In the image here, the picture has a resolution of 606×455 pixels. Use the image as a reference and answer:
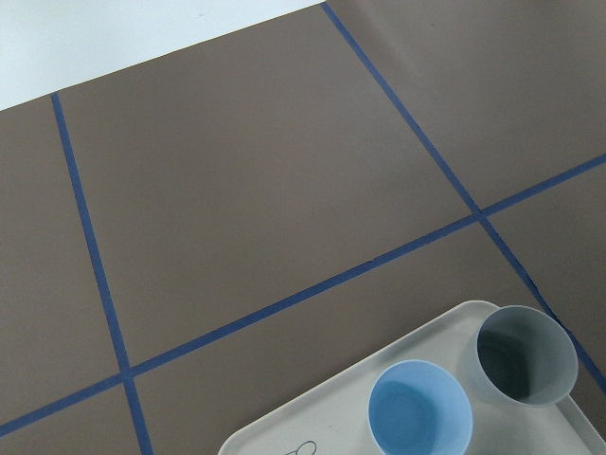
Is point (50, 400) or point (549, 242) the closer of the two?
point (50, 400)

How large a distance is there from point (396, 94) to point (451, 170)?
0.129 metres

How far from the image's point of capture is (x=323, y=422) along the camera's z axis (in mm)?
397

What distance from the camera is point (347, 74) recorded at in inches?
23.08

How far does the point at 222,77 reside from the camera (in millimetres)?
590

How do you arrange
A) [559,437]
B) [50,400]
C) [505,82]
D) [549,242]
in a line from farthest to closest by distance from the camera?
1. [505,82]
2. [549,242]
3. [50,400]
4. [559,437]

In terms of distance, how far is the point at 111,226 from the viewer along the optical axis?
0.495 metres

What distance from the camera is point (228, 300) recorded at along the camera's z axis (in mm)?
451

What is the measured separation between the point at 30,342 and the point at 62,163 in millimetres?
217

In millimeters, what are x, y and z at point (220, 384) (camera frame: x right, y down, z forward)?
(-79, 145, 415)

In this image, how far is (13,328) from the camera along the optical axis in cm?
44.5

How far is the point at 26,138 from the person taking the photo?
55.3cm

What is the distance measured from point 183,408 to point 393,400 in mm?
193

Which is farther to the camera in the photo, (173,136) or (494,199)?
(173,136)

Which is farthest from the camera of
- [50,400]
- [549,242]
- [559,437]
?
[549,242]

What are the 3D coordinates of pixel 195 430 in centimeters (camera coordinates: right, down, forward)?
(-9.8, 18.1, 39.8)

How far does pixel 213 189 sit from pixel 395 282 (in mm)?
231

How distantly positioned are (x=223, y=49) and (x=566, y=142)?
0.458m

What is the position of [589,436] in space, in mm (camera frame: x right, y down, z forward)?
(249, 180, 381)

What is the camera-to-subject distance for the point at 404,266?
462mm

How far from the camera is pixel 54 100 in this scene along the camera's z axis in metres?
0.580

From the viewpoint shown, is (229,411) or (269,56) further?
(269,56)

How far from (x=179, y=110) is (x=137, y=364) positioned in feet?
1.040
